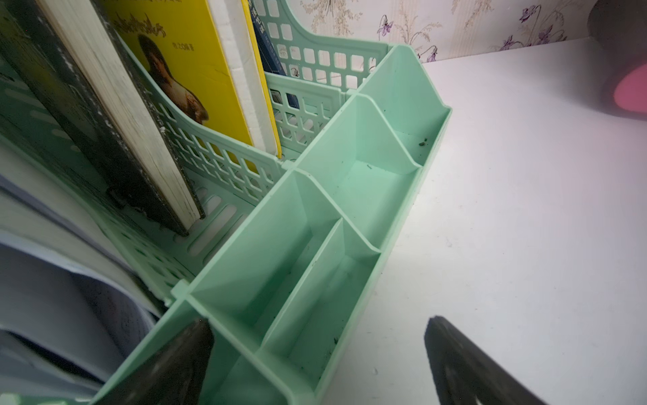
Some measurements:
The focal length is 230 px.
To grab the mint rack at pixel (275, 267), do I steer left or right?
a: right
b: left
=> b: left
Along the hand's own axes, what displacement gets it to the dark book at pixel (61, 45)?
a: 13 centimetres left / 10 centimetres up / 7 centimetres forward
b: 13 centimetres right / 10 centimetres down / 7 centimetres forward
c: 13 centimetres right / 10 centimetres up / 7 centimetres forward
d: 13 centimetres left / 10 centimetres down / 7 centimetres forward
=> a: 13 centimetres left / 10 centimetres up / 7 centimetres forward
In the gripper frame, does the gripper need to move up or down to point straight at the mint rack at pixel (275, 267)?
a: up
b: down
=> b: down
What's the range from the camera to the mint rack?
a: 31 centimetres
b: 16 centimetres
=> b: 16 centimetres
